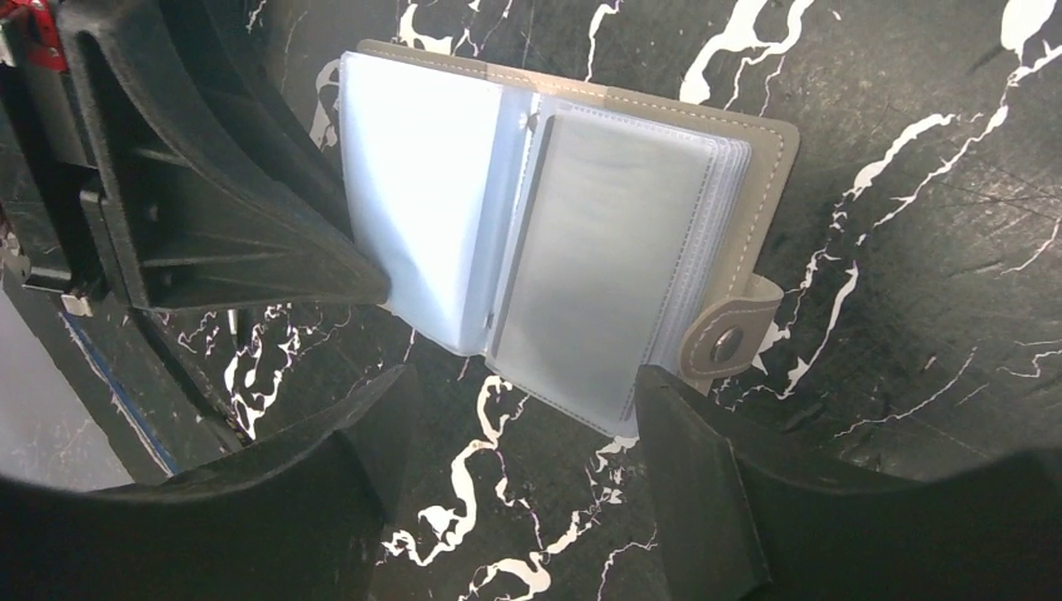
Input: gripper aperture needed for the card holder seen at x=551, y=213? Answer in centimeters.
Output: 9.9 cm.
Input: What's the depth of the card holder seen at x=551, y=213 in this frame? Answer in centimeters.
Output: 16.6 cm.
